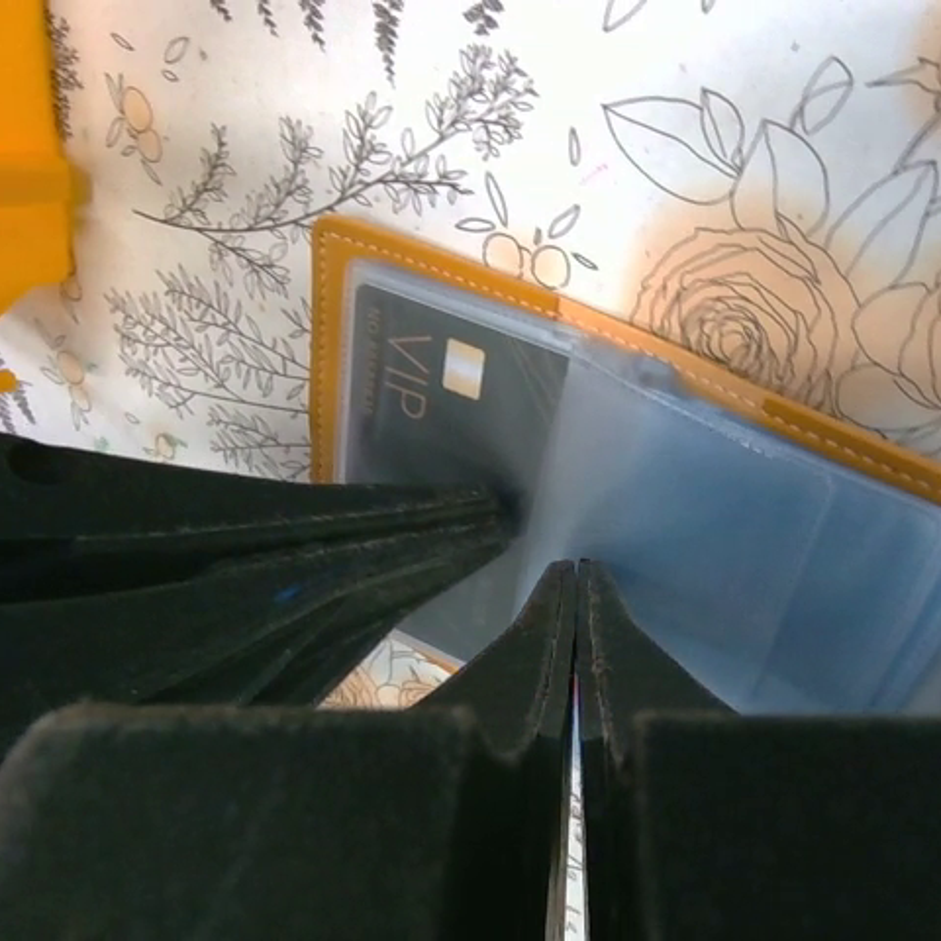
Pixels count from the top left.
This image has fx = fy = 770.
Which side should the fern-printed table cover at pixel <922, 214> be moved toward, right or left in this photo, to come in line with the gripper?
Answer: left
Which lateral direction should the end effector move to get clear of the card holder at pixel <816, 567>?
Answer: left
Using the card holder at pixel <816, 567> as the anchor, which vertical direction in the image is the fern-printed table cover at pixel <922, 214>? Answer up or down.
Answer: up
